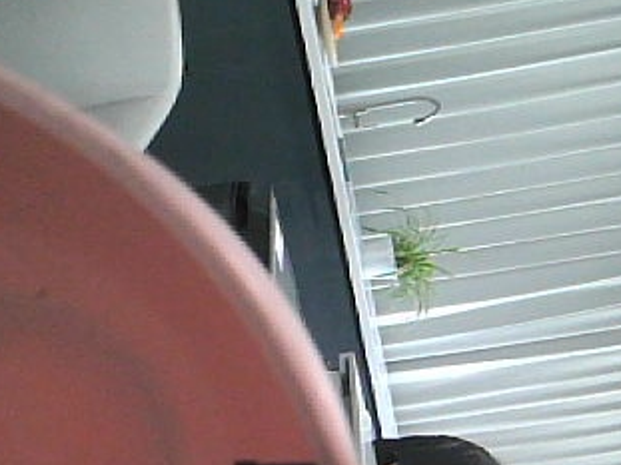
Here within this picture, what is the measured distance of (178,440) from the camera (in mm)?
169

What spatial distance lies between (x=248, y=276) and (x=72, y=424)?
7.0cm

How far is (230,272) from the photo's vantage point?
12.0 cm

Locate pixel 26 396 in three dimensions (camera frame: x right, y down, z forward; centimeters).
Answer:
(-5.0, 2.9, 17.4)

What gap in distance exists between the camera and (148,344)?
16.7cm

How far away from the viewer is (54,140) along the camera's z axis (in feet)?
0.479

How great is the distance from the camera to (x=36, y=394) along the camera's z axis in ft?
0.571

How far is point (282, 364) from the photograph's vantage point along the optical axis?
11.5 centimetres

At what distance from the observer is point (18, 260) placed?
169 millimetres

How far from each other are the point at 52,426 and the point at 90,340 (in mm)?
18

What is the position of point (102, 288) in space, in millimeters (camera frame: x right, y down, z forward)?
(-35, 9, 166)

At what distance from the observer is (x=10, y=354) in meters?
0.174

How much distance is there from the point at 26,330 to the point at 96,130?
6.1 centimetres

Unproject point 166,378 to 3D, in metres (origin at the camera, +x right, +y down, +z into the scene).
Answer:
(-0.024, 0.025, 0.167)

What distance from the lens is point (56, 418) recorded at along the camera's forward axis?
0.174 meters
